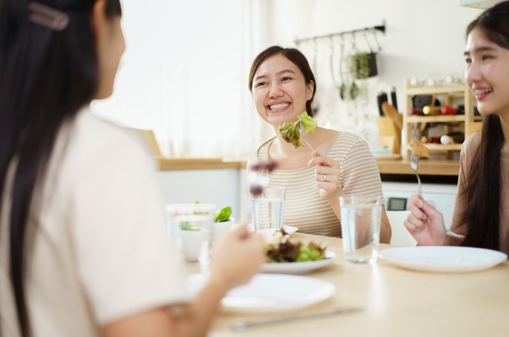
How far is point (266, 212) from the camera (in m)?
1.562
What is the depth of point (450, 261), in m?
1.323
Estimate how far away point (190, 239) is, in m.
1.157
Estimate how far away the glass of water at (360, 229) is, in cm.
130.2
